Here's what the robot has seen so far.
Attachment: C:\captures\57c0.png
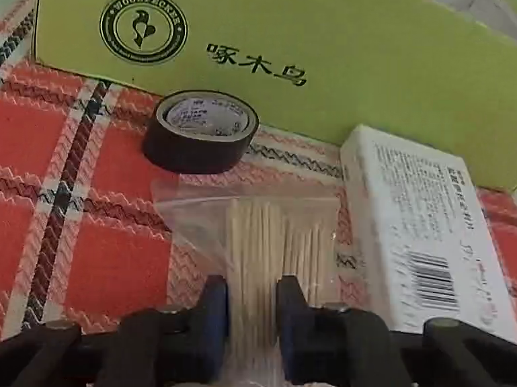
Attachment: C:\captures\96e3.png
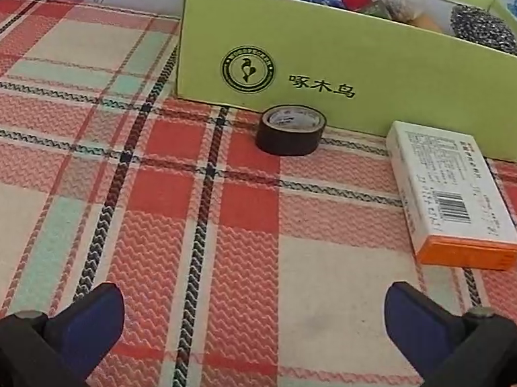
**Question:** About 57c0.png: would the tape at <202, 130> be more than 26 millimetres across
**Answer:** Yes.

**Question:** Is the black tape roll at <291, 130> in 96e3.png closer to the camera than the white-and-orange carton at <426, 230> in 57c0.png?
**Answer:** No.

